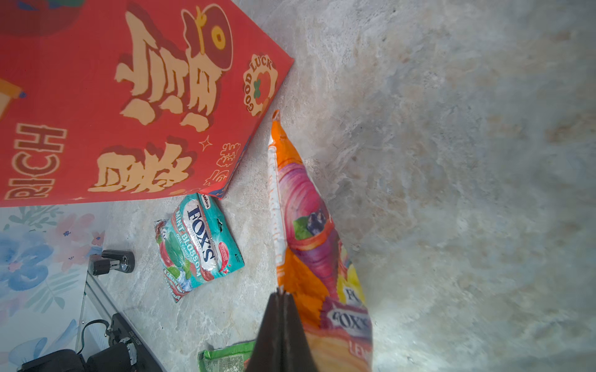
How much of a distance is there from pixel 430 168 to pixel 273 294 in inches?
6.59

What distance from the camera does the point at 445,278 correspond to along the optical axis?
16.7 cm

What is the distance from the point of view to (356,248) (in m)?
0.205

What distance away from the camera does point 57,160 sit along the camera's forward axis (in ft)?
0.394

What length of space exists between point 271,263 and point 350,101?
19.7 cm

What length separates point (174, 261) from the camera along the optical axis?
0.317m

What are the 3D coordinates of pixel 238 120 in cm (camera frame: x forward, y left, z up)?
(21.1, 4.4, 6.3)

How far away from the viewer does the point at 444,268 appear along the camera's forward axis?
16.8cm

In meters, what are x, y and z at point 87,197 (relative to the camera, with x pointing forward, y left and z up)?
(0.155, 0.145, -0.008)

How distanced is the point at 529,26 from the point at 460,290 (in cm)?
18.8

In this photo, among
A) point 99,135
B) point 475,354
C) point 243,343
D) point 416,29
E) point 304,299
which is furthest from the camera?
point 243,343

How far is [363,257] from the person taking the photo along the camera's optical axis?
20.2 cm

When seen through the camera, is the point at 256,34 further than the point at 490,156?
Yes

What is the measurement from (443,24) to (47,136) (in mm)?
290

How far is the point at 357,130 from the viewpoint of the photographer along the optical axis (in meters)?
0.212

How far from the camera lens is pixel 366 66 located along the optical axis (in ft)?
0.691

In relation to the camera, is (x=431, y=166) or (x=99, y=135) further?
(x=431, y=166)

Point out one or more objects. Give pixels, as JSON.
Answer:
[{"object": "orange snack packet", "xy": [309, 225]}]
